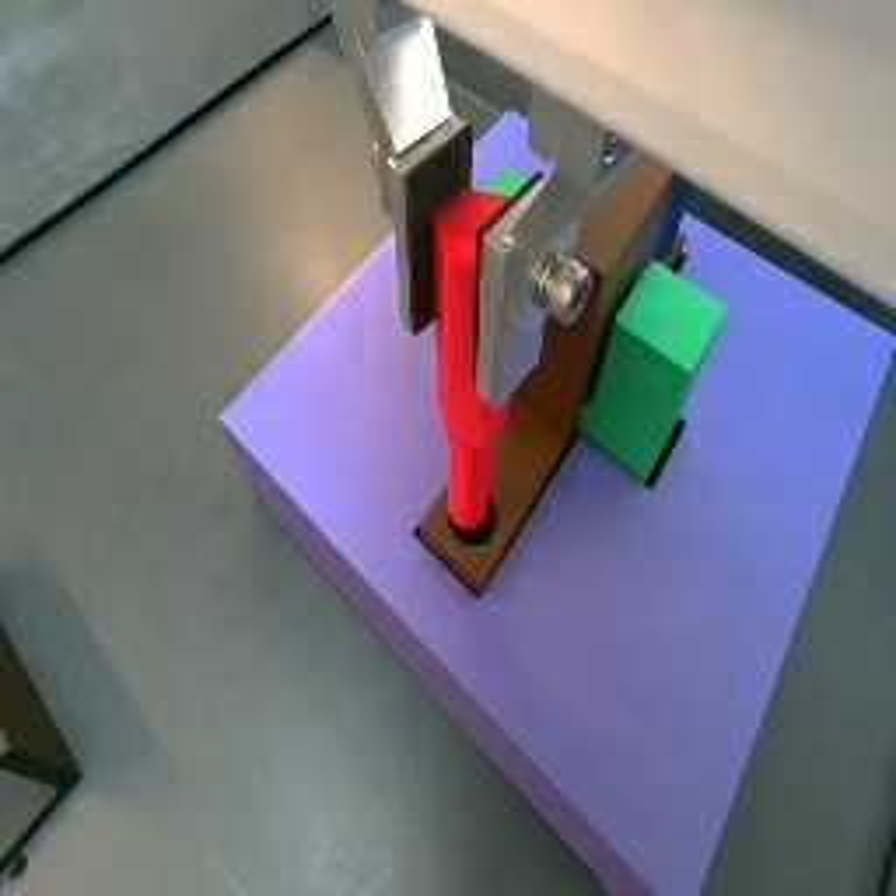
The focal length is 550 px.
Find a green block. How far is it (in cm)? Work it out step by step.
Position in the image: (659, 337)
Opposite edges: (609, 353), (689, 388)
Apparent span = sqrt((689 - 609)^2 + (388 - 353)^2) = 87 px
Actual span: about 3.0 cm
Distance from the camera = focal length * actual span / apparent span = 550 * 3.0 / 87 = 19.0 cm
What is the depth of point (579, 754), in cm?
18.7
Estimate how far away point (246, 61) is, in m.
0.447
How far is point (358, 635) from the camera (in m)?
0.260
